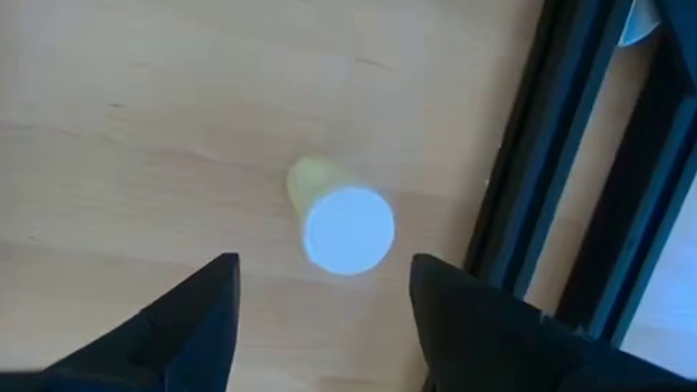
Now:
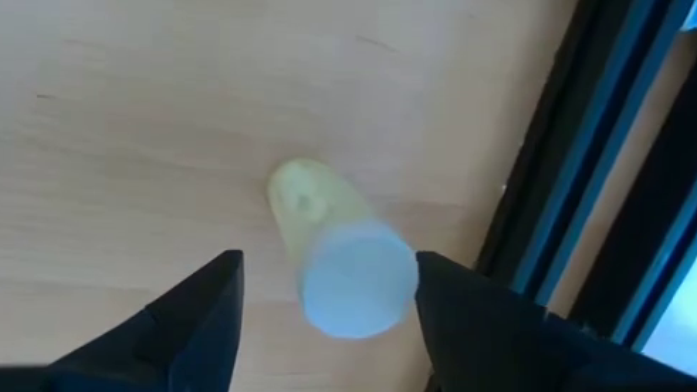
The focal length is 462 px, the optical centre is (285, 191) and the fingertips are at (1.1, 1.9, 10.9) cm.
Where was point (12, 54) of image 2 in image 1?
[95, 72]
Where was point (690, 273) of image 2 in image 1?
[655, 270]
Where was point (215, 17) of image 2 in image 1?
[245, 43]
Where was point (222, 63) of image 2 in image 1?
[251, 78]
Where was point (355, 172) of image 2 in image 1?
[359, 168]
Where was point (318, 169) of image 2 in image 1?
[326, 163]
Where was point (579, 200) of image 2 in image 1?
[545, 197]
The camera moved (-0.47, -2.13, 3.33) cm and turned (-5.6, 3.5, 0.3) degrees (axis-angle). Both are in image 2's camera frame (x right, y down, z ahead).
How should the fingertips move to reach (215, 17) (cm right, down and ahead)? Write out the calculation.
In image 1: (245, 43)
Lens distortion: small
Without the rotation = (245, 43) rotated by (5.6, -3.5, -0.3) degrees = (213, -10)
Shift in y = -10 - 17 = -27 px
Pixels from centre = -10 - 191 = -201 px
Depth = (focal length * move down - pixels from centre * move ahead) / shift = (462 * (-2.13) - (-201) * 3.33) / (-27) = (-984.06 - (-669.33)) / (-27) = -314.73 / (-27) = 11.7 cm
Right of the camera = (x - centre x) * depth / focal length = (215 - 285) * 11.7 / 462 = -1.8 cm
Down from the camera = (y - centre y) * depth / focal length = (17 - 191) * 11.7 / 462 = -4.4 cm
Offset = (right, down, depth) - fingertips = (-1.8, -4.4, 11.7) - (1.1, 1.9, 10.9) = (-2.9, -6.3, 0.8) cm
Would the fingertips close on that exact spot? no
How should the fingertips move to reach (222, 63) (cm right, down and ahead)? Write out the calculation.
In image 1: (251, 78)
Lens distortion: small
Without the rotation = (251, 78) rotated by (5.6, -3.5, -0.3) degrees = (220, 28)
Shift in y = 28 - 63 = -35 px
Pixels from centre = 28 - 191 = -163 px
Depth = (focal length * move down - pixels from centre * move ahead) / shift = (462 * (-2.13) - (-163) * 3.33) / (-35) = (-984.06 - (-542.79)) / (-35) = -441.27 / (-35) = 12.6 cm
Right of the camera = (x - centre x) * depth / focal length = (222 - 285) * 12.6 / 462 = -1.7 cm
Down from the camera = (y - centre y) * depth / focal length = (63 - 191) * 12.6 / 462 = -3.5 cm
Offset = (right, down, depth) - fingertips = (-1.7, -3.5, 12.6) - (1.1, 1.9, 10.9) = (-2.8, -5.4, 1.7) cm
Would the fingertips close on that exact spot? no
